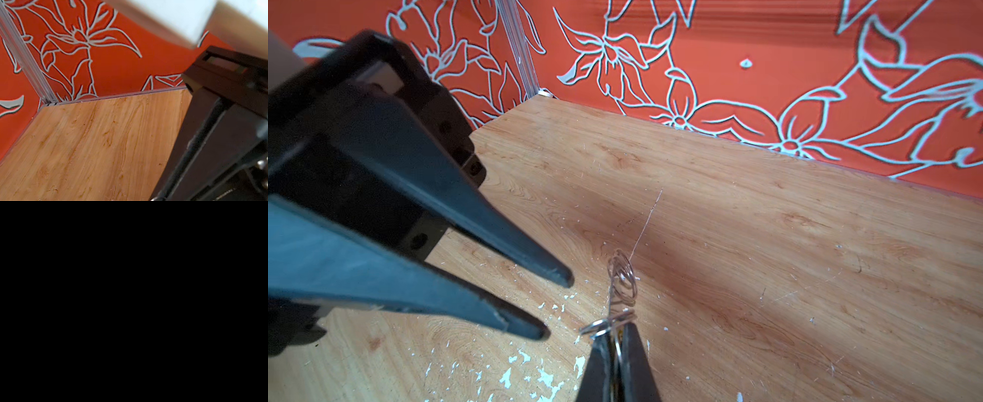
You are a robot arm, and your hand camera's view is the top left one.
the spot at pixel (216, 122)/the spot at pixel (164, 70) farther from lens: The spot at pixel (164, 70)
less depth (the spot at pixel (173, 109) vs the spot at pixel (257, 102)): The spot at pixel (257, 102)
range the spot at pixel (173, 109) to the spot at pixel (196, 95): 41cm
